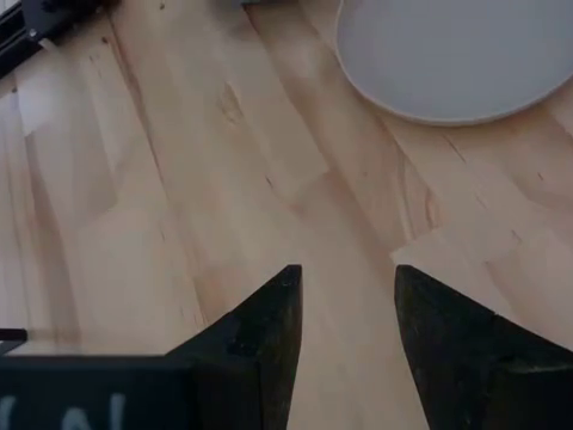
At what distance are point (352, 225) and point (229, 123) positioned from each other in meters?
0.149

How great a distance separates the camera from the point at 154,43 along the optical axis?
1.381 feet

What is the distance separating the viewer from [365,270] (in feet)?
0.835

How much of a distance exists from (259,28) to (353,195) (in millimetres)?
202

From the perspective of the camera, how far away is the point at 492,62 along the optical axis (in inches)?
10.52

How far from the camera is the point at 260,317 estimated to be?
0.074 meters

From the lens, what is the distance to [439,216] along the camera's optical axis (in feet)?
0.810

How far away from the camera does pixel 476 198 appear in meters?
0.241

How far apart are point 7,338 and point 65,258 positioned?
0.248 ft

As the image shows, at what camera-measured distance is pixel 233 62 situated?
367mm

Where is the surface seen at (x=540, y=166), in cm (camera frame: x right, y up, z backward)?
(16.2, 3.1, -23.2)

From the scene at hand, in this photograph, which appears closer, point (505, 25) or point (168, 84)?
point (505, 25)

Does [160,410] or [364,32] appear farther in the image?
[364,32]

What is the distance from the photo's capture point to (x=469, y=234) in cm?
23.6

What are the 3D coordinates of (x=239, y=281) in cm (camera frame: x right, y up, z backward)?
(-3.4, -4.9, -28.9)

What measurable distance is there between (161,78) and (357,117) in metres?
0.215

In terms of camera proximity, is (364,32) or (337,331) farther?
(364,32)
